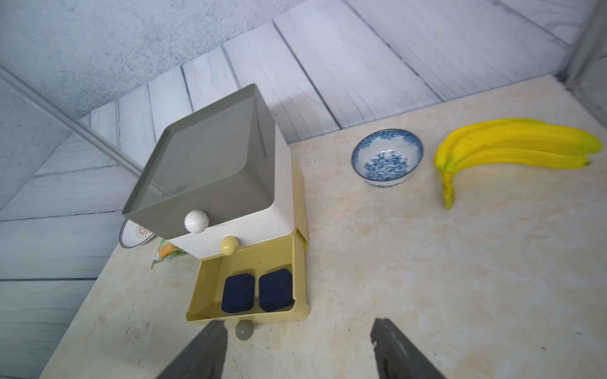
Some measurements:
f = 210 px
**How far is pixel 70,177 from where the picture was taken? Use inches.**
Around 24.6 in.

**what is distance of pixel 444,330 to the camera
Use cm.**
Around 26.8 cm.

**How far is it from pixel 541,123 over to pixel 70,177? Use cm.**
Around 107.3 cm.

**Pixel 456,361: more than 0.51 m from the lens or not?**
No.

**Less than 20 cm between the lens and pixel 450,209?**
No.

